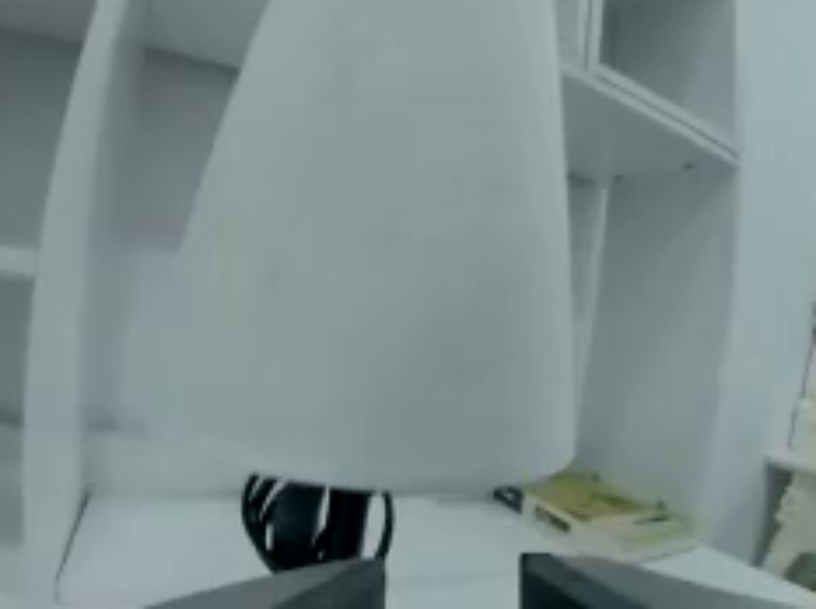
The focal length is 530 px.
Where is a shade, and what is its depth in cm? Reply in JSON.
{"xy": [386, 204], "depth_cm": 12.9}
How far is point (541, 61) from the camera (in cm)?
16.0
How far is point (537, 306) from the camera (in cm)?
14.8
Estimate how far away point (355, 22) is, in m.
0.135
